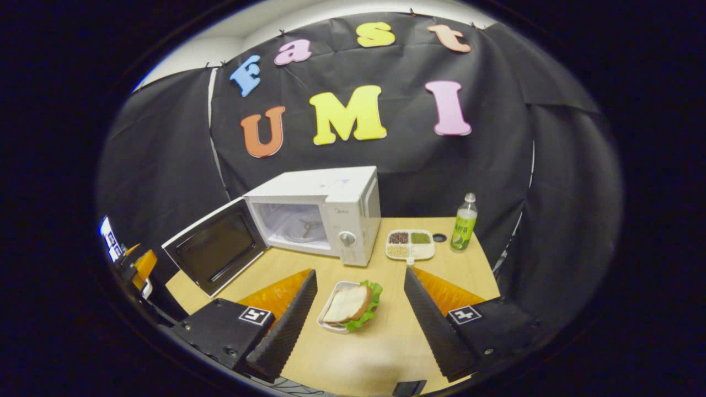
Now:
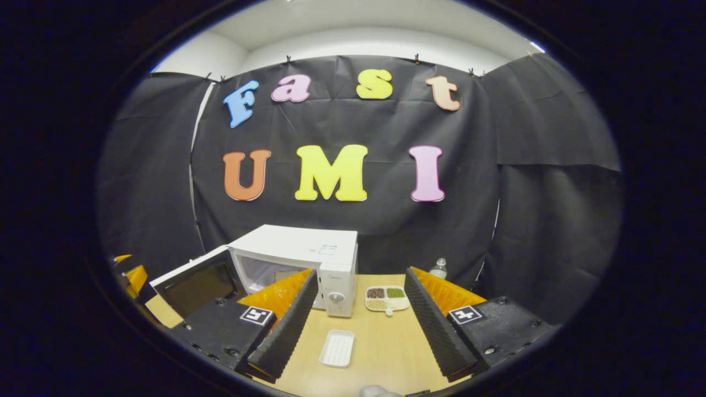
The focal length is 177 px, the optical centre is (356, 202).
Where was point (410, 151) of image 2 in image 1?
[426, 86]
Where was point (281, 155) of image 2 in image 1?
[295, 108]
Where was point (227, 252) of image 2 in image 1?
[243, 202]
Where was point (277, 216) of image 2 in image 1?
[298, 164]
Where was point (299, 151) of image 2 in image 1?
[311, 100]
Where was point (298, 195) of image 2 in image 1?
[316, 140]
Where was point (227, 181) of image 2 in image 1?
[248, 142]
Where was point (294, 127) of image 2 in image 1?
[303, 81]
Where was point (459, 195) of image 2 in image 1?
[488, 133]
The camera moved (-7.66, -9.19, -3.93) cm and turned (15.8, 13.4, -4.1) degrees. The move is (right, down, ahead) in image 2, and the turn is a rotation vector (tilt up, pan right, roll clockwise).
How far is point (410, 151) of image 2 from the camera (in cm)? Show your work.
Match in image 1: (426, 86)
Lens distortion: too large to triangulate
Depth ≈ 78.3 cm
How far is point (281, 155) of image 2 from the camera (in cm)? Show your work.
Match in image 1: (295, 108)
Lens distortion: too large to triangulate
Depth ≈ 81.4 cm
